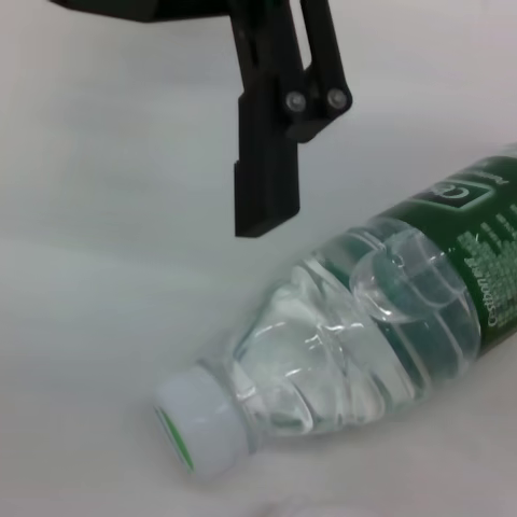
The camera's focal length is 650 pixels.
[request] Suppose the picture is reflected across a vertical line. Would the cap at (200,419) then sit to the right or left of the bottle at (387,312)?
[reply] right
[request] If you stuck a marker halfway between the cap at (200,419) and the bottle at (387,312), which side of the marker would the cap at (200,419) be on, right or left?
[reply] left
